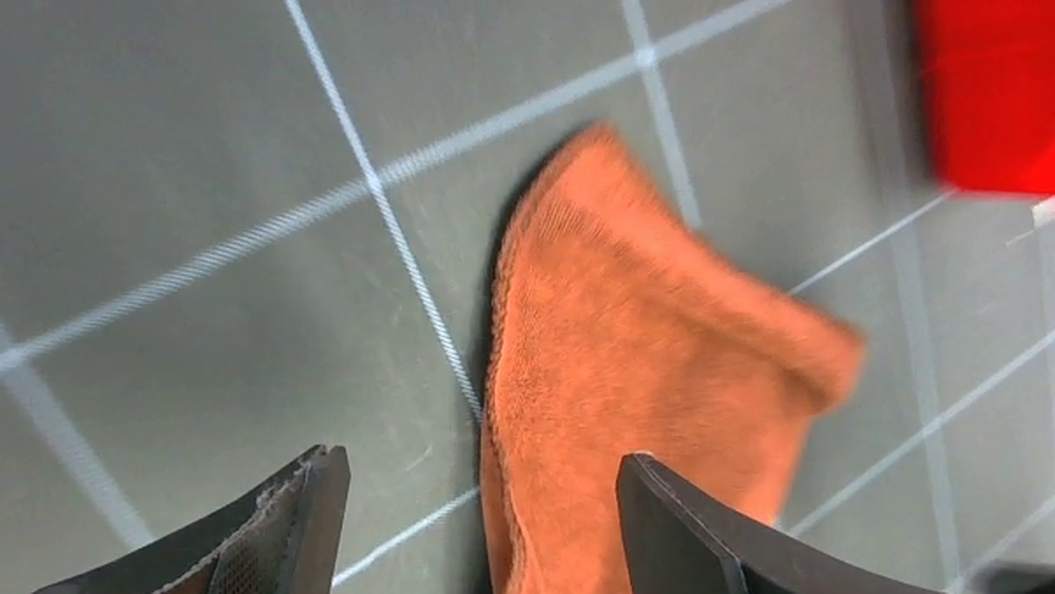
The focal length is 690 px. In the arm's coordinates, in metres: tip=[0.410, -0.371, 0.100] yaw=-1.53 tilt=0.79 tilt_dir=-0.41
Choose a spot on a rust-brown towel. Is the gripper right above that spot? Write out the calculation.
Rust-brown towel: pixel (636, 343)
Where the gripper would land: (379, 394)
Gap right in the image ≈ 0.095 m
Gap up in the image ≈ 0.013 m
Image right, in the arm's axes = (cos(yaw), sin(yaw)) = (cos(-1.53), sin(-1.53)) = (0.041, -0.999)
Image up, in the arm's axes = (-sin(yaw), cos(yaw)) = (0.999, 0.041)
Move = gap right × image right + gap up × image up = 0.095 × (0.041, -0.999) + 0.013 × (0.999, 0.041) = (0.017, -0.094) m
Goal = tip + move = (0.410, -0.371) + (0.017, -0.094) = (0.427, -0.465) m
Distance to move = √(0.017² + (-0.094)²) = 0.096 m
Lined up (within 0.02 m)? 0.096 ≥ 0.02, so no
